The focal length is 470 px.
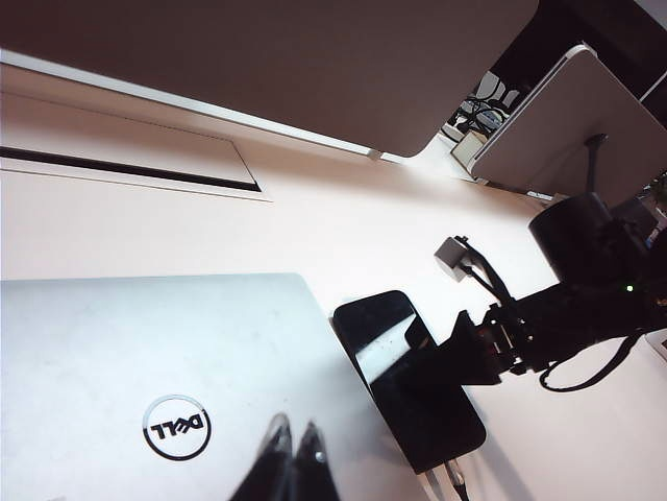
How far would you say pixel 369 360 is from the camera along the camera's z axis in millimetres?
428

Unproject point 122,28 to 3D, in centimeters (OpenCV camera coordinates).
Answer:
(-21.4, -21.7, 46.3)

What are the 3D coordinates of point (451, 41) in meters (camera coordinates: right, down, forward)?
(0.152, -0.293, 0.663)

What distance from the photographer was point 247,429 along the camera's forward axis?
301 millimetres

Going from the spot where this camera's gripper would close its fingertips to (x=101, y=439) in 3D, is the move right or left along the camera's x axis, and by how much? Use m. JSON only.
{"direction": "left", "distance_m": 0.116}

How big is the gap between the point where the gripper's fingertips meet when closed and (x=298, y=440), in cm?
24.0

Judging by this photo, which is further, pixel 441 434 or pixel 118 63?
pixel 118 63

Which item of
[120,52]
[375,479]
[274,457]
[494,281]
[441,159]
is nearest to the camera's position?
[274,457]

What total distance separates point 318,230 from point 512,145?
0.646m

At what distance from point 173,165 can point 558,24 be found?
4.537ft

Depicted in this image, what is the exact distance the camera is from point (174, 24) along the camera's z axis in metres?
0.482

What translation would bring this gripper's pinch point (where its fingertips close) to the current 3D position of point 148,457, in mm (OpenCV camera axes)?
(-95, 72, 160)

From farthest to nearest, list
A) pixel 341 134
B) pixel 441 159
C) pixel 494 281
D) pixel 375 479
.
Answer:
pixel 441 159
pixel 341 134
pixel 494 281
pixel 375 479

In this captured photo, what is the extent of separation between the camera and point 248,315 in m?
0.370

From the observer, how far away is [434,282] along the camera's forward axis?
63.3 cm

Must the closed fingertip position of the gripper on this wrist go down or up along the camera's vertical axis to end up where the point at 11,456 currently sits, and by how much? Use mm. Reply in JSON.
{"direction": "down", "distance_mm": 58}

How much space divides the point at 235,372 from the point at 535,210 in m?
1.093

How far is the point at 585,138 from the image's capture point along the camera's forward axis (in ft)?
3.646

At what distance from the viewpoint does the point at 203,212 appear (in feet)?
1.522

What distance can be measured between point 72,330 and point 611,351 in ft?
2.641

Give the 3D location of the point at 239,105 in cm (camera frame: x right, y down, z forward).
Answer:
(-13.1, -18.5, 60.2)

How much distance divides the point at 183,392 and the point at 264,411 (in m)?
0.055

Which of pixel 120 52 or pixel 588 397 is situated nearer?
pixel 120 52

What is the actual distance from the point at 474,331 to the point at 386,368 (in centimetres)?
9.7

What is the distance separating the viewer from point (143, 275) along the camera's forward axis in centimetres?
36.8

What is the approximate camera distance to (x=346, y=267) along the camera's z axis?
1.764ft

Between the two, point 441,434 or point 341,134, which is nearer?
point 441,434
